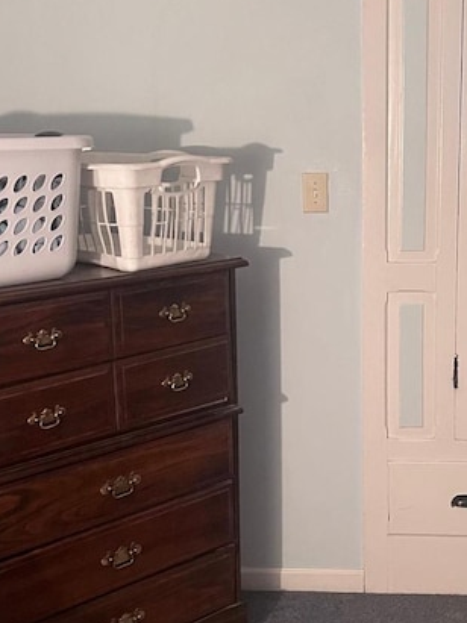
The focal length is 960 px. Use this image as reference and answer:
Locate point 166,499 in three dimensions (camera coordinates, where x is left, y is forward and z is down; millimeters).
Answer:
(163, 2378, 462)

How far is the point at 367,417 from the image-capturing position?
281 centimetres

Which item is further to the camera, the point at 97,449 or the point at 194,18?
the point at 194,18

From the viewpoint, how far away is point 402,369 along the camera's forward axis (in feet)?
9.06

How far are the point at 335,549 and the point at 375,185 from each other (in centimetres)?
111

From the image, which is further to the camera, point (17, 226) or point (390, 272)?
point (390, 272)

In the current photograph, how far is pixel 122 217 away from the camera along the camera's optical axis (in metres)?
2.22

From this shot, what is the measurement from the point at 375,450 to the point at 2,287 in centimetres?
127

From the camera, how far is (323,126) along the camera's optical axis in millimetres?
2672

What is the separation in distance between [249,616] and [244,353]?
0.77m

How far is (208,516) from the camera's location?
2.46 m

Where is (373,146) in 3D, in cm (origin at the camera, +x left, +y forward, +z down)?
(-39, 264, -46)

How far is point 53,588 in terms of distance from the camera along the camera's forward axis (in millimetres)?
2204

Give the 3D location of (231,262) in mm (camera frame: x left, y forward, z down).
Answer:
(4, 2396, -121)

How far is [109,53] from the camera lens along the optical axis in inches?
107

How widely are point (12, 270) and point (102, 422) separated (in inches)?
16.0

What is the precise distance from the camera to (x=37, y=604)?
2179mm

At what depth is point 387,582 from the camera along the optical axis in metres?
2.88

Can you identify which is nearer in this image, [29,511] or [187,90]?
[29,511]

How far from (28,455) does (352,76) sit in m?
1.34

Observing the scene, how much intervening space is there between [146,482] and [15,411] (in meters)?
0.40
